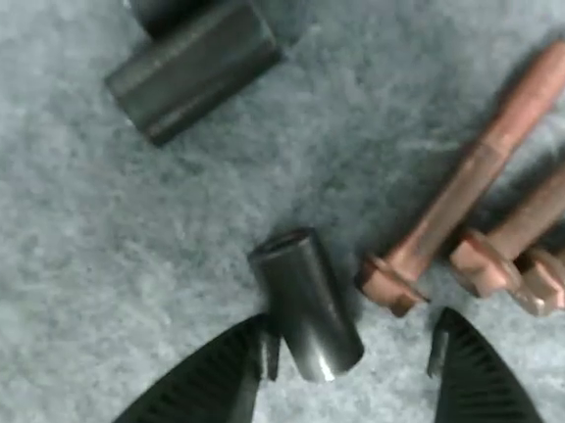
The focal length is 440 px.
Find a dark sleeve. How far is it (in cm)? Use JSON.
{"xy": [307, 314], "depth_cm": 10.4}
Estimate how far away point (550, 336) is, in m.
0.12
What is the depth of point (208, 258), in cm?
10.8
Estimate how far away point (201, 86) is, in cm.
9.1
